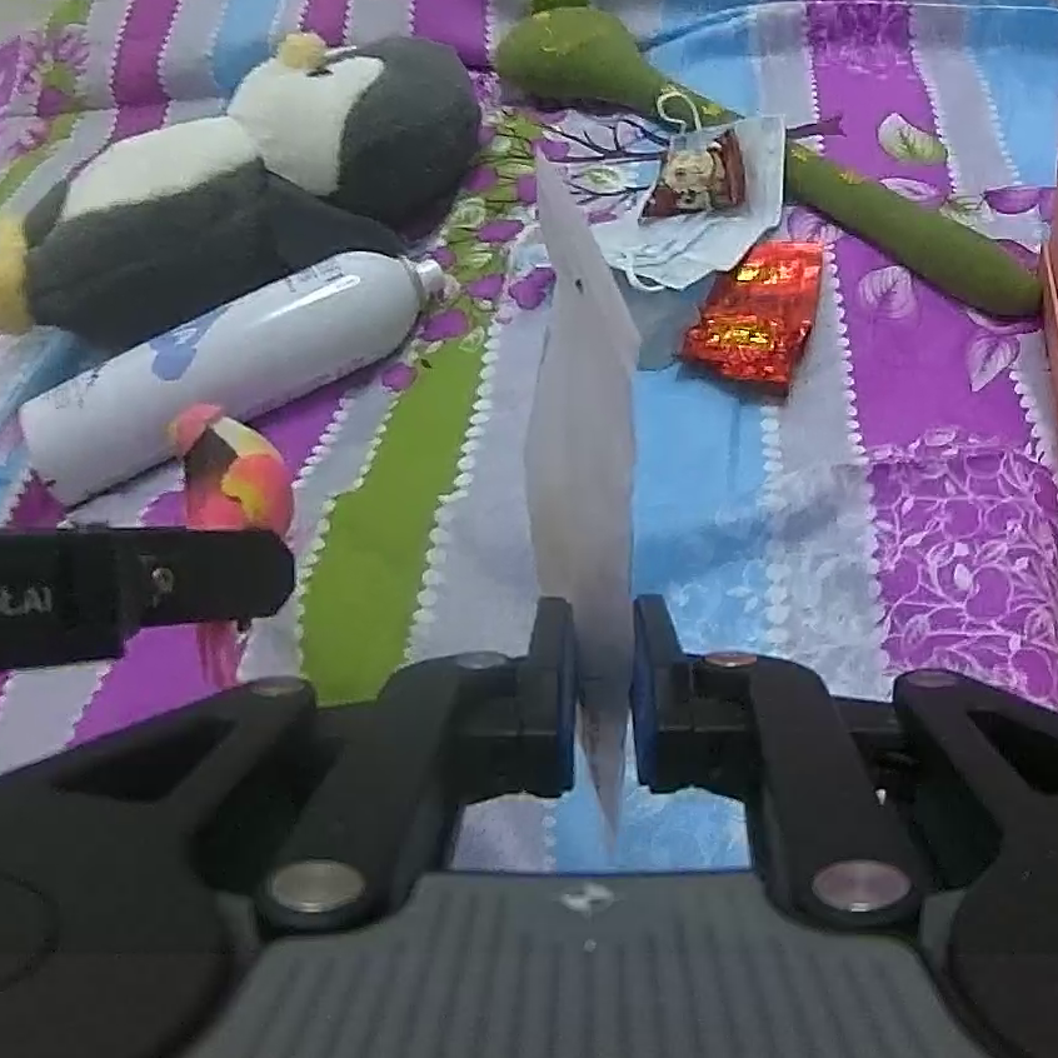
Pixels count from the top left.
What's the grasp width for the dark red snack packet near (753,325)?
53 millimeters
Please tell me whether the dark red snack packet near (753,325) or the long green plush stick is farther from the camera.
the long green plush stick
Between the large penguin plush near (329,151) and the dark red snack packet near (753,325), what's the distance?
254 millimeters
